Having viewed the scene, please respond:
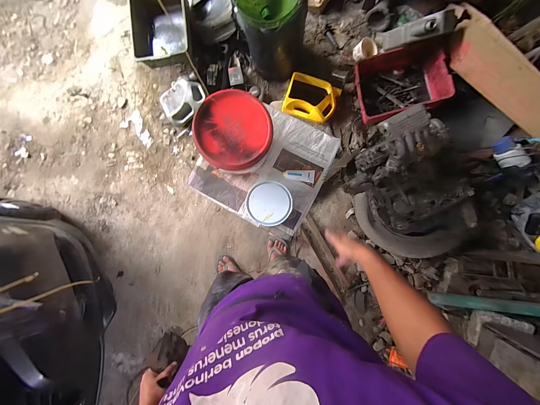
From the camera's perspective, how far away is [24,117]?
1521mm

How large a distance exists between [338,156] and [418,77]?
1.997 feet

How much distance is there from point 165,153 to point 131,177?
269 mm

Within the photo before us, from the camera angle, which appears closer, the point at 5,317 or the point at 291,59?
the point at 5,317

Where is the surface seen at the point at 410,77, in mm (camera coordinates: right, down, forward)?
(803, -717, 1350)

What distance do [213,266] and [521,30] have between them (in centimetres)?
201.7

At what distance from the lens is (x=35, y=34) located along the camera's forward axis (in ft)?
4.920

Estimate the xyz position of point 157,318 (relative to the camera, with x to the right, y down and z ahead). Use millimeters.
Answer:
(-708, 730, 1487)

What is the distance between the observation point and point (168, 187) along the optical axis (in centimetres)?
151.5

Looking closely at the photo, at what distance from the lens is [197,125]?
532 mm

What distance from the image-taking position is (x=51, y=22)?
1.512 m

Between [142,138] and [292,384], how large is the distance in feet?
5.356

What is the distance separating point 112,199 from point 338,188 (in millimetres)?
1425

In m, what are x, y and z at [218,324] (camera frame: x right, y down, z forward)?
(-0.083, 0.198, 0.382)

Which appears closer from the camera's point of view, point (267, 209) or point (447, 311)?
point (267, 209)

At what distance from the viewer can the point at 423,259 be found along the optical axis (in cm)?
136.2

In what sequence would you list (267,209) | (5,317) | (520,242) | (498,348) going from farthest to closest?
(520,242), (498,348), (5,317), (267,209)

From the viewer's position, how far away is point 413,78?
1.351 metres

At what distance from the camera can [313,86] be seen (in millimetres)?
1398

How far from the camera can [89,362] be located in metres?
1.025

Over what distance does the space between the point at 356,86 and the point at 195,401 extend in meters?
1.513

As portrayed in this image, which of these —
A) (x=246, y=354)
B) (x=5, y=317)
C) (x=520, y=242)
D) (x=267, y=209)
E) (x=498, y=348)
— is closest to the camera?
(x=246, y=354)

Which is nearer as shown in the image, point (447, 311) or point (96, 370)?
point (96, 370)
